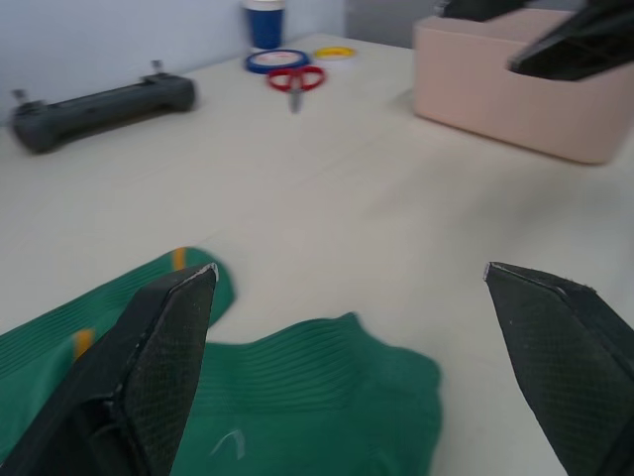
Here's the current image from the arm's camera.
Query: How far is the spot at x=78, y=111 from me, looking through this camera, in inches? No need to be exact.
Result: 18 in.
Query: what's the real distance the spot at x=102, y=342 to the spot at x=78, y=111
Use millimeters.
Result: 499 mm.
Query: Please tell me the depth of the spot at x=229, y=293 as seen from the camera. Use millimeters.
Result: 265 mm.
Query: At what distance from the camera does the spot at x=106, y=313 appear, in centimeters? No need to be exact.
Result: 25 cm.
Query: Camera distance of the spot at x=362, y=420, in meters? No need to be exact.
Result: 0.18 m.
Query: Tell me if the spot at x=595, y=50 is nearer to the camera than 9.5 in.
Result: Yes.
